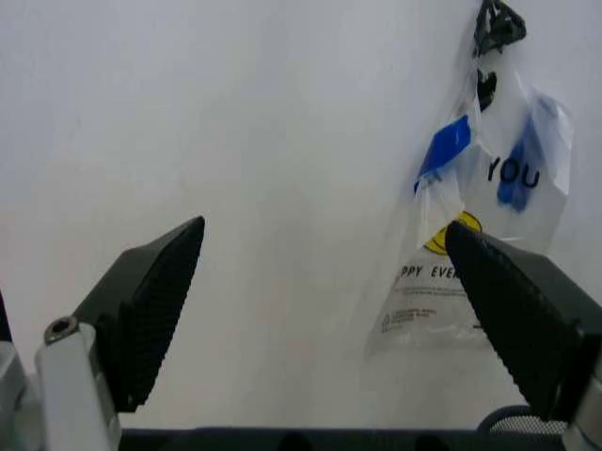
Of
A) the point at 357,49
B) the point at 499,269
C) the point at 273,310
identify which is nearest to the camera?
the point at 499,269

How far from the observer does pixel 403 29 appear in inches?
17.44

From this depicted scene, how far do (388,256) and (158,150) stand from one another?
39.9 cm

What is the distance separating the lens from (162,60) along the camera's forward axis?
0.454 meters

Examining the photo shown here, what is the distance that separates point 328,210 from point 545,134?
0.349 m

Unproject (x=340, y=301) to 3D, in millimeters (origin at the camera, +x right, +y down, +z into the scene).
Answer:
(72, 96, 536)

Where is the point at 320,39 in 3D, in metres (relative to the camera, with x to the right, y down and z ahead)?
(0.029, -0.207, 0.447)

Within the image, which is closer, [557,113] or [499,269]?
[499,269]

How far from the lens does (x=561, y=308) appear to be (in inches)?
2.96

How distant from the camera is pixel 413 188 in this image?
493 millimetres

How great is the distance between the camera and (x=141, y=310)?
0.078 meters

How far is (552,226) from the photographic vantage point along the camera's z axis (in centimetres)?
50.7

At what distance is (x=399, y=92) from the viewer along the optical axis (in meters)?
0.462

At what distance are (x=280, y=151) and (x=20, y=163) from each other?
16.67 inches

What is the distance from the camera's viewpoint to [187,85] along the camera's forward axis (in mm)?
461

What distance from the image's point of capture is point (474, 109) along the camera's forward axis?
0.467m

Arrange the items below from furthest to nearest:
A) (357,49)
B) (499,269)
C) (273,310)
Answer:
(273,310) > (357,49) > (499,269)

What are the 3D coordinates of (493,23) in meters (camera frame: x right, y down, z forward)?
(0.265, -0.212, 0.417)

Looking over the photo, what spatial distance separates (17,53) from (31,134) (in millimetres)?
89

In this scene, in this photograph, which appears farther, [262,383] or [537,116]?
[262,383]

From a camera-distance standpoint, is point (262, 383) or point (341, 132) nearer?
point (341, 132)

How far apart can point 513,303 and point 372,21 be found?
1.409ft

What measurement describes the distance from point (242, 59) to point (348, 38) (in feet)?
0.520
